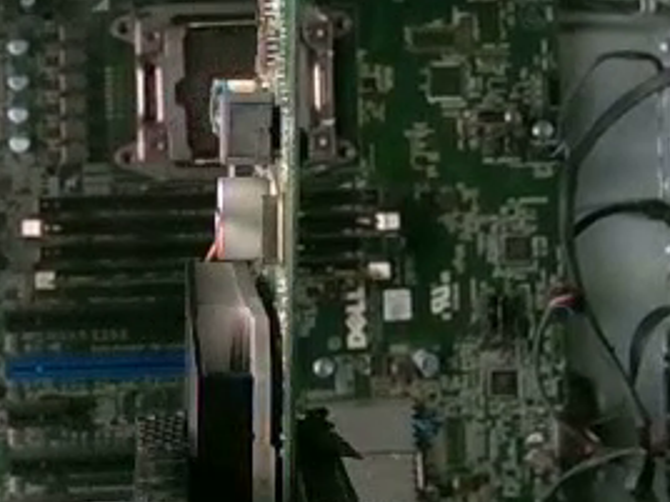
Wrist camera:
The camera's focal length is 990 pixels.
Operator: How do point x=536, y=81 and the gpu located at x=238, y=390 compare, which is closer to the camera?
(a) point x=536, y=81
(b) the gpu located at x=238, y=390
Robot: b
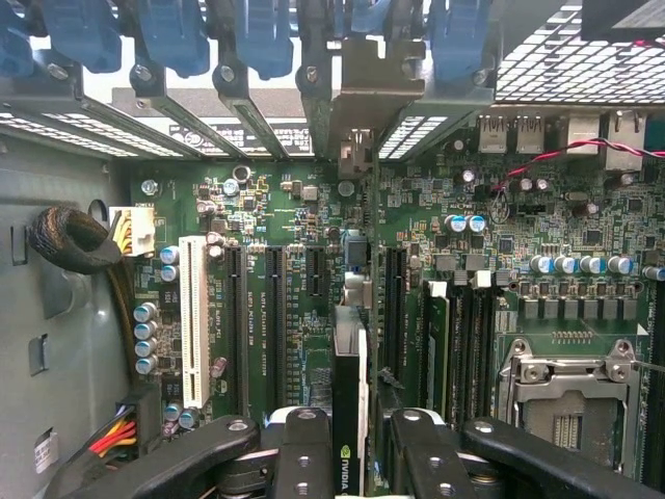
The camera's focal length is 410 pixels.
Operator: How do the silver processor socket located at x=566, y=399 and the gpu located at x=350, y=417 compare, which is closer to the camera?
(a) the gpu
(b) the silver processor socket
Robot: a
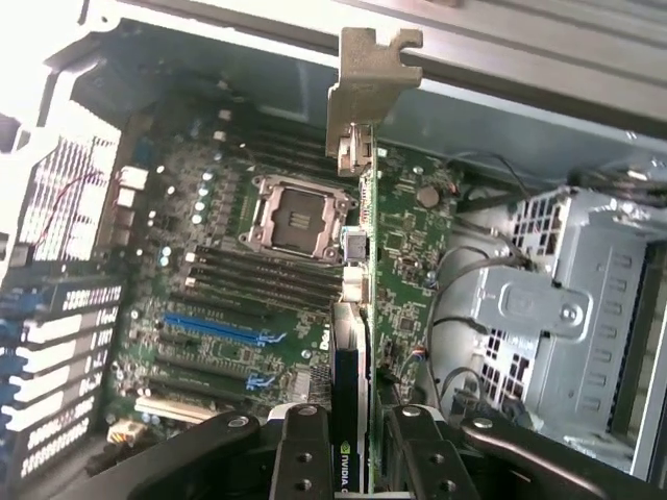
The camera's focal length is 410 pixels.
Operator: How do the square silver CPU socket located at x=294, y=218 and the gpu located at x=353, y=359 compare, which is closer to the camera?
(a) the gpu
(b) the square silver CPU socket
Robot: a
